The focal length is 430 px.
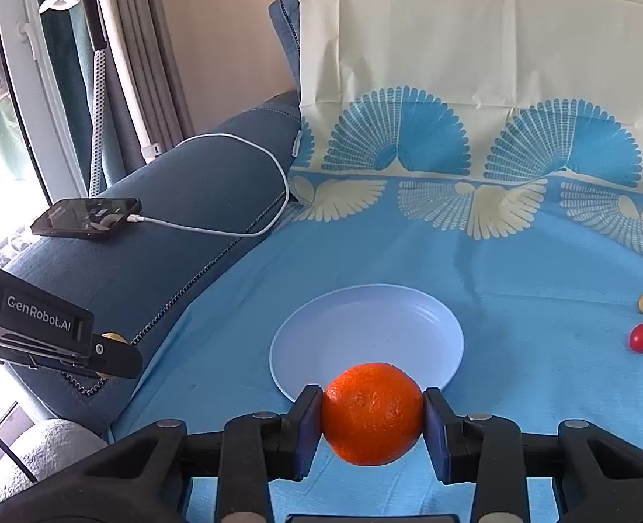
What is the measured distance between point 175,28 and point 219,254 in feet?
2.606

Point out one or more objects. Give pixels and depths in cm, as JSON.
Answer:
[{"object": "garment steamer stand", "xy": [94, 7], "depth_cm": 70.3}, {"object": "orange mandarin", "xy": [372, 414], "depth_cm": 11.5}]

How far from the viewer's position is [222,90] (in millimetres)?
1077

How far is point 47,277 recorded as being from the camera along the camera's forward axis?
1.327 ft

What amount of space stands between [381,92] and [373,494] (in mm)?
626

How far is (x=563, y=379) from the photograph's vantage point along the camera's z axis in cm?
35.6

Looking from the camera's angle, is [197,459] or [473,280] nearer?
[197,459]

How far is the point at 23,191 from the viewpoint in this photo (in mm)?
1888

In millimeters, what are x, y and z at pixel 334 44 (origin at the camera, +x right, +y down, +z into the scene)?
(13, -382, 706)

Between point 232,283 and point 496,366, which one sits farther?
point 232,283

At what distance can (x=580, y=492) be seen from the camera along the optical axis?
0.194 ft

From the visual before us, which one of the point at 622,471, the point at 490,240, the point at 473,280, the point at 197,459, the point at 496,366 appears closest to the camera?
the point at 622,471

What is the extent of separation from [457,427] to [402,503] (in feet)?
0.814

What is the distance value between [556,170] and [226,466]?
661mm

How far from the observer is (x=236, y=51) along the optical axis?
0.997m

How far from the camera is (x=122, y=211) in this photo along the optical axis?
0.474 m

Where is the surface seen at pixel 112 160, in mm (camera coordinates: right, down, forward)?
(-496, -240, 931)

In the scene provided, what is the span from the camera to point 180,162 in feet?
2.033
